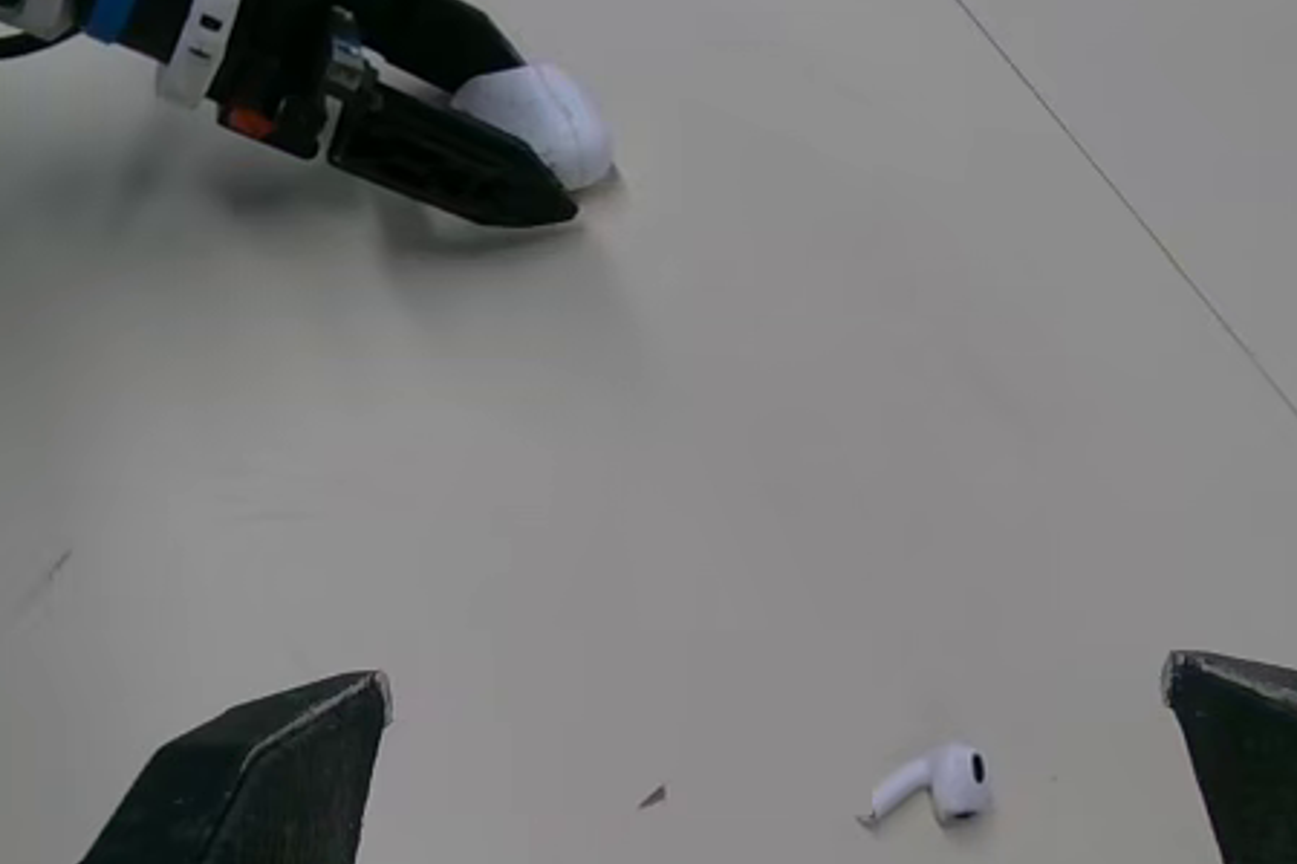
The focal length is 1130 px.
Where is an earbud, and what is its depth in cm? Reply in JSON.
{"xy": [954, 770], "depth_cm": 24.8}
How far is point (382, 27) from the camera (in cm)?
33.4
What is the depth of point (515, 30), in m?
0.395
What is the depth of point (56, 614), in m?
0.259
